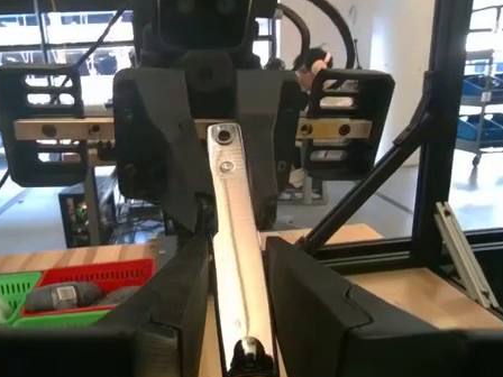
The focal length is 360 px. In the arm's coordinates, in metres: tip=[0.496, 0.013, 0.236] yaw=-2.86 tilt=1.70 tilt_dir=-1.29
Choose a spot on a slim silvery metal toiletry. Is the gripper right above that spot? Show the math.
Slim silvery metal toiletry: pixel (236, 239)
Where the gripper would land: (241, 249)
Gap right in the image: about -0.003 m
Gap up in the image: about -0.009 m, after correcting for the viewing angle (in raw pixels, the point is above the landing spot)
Image right, in the arm's axes = (cos(yaw), sin(yaw)) = (cos(-2.86), sin(-2.86)) = (-0.961, -0.278)
Image up, in the arm's axes = (-sin(yaw), cos(yaw)) = (0.278, -0.961)
Move = gap right * image right + gap up * image up = -0.003 * (-0.961, -0.278) + (-0.009) * (0.278, -0.961) = (0.000, 0.009) m
New position = tip + move = (0.496, 0.013) + (0.000, 0.009) = (0.496, 0.022) m
Distance to move = sqrt(0.000^2 + 0.009^2) = 0.009 m
Lined up (within 0.02 m)? 0.009 < 0.02, so yes
